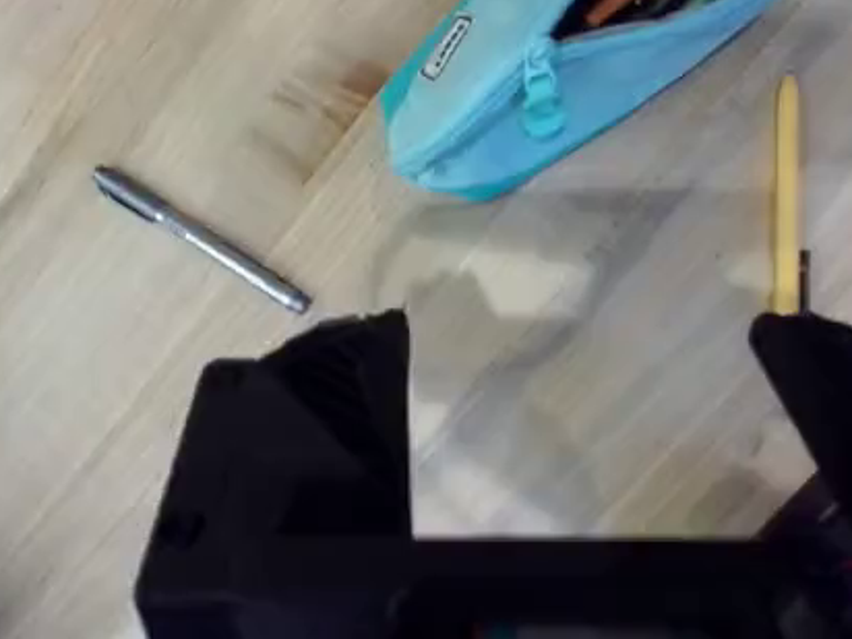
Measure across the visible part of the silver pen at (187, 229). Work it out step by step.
True size ≈ 14.3 cm
Edge pixels: (94, 172), (308, 304)
Apparent size = √((308 − 94)² + (304 − 172)²) = 251 px
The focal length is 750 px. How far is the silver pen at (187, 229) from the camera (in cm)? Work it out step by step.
Distance = focal length × true size ÷ apparent size = 750 × 14.3 ÷ 251 = 42.7 cm
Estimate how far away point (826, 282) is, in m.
0.360
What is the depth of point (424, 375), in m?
0.396
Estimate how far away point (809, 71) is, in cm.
36.0
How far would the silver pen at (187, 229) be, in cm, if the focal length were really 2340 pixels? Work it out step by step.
Distance = focal length × true size ÷ apparent size = 2340 × 14.3 ÷ 251 = 133.3 cm
